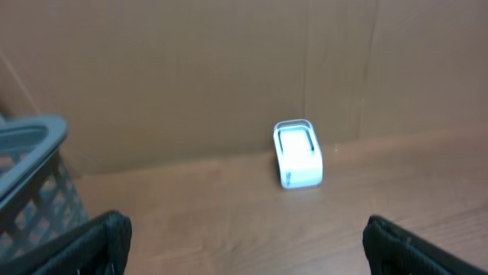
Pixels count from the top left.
the grey plastic basket located at (41, 206) forward offset from the fingertips along the gripper's pointing direction: 117 mm.
the grey plastic basket located at (41, 206) left or right of hand: Left.
